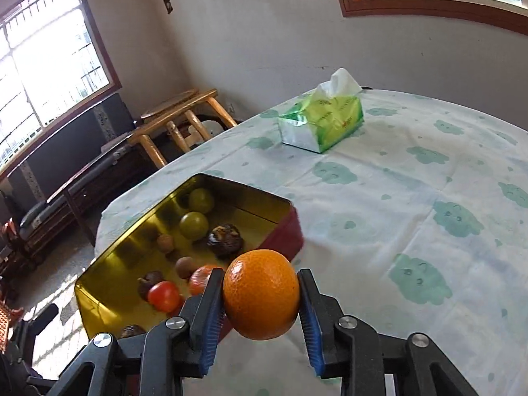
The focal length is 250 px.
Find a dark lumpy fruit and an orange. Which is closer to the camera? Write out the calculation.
Dark lumpy fruit: at (225, 241), depth ~ 26.2 cm
Orange: at (261, 294), depth ~ 9.7 cm
Depths: 9.7 < 26.2
Closer: orange
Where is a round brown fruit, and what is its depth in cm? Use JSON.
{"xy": [185, 266], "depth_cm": 25.1}
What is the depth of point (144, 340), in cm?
6.8
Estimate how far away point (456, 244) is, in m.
0.190
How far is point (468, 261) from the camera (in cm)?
17.2
